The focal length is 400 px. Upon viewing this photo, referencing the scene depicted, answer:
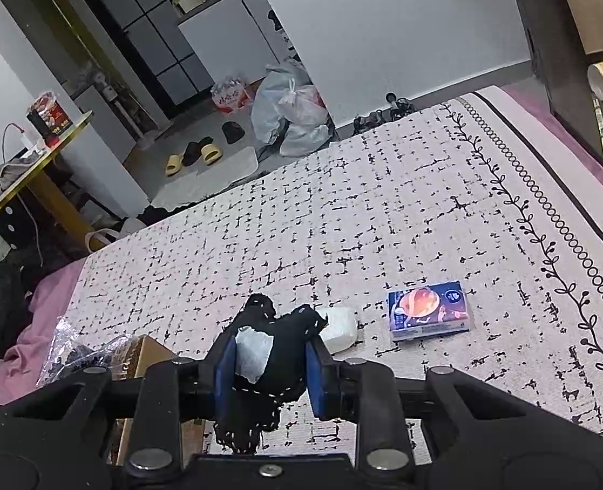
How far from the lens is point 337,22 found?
1.311m

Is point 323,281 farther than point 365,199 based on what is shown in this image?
No

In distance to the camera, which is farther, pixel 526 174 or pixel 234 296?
pixel 234 296

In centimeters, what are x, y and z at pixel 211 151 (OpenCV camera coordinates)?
(-47.7, -50.5, 209.4)

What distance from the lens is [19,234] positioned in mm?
1383

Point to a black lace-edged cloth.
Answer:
[275, 355]

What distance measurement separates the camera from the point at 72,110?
1.669m

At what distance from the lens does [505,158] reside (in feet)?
1.467

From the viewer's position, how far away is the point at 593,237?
1.015 feet

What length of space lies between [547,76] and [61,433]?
0.734 m

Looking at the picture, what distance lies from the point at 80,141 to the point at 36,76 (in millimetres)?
411

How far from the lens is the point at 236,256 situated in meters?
0.577

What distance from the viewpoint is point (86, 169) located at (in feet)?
5.570

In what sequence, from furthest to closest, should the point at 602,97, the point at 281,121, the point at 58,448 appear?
the point at 281,121 → the point at 602,97 → the point at 58,448

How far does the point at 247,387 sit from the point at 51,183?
4.080ft

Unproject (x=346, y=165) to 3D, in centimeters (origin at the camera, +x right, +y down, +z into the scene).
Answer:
(6.9, -12.1, 60.3)

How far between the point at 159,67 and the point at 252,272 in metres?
3.114

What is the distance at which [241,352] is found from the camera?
5.00 inches
